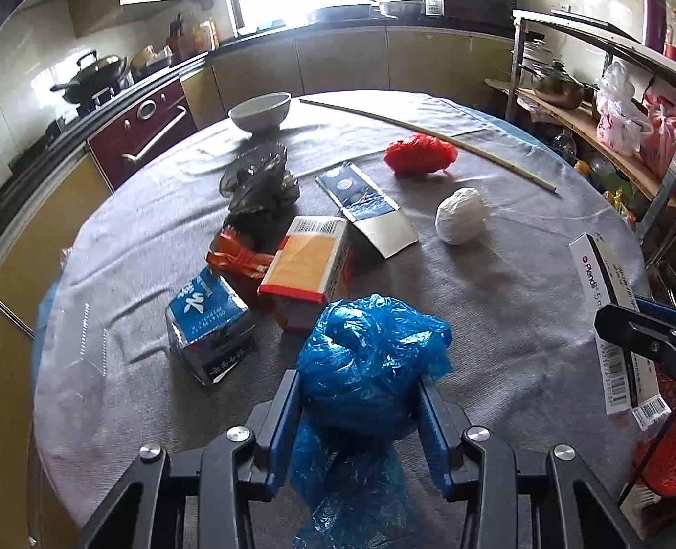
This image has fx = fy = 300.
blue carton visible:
Yes.
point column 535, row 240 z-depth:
26 cm.
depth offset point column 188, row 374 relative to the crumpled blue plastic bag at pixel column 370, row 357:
11 cm.
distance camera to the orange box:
20 cm.
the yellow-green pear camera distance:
Not found.
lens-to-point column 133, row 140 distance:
66 cm.
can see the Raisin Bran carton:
No.
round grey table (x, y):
column 526, row 308
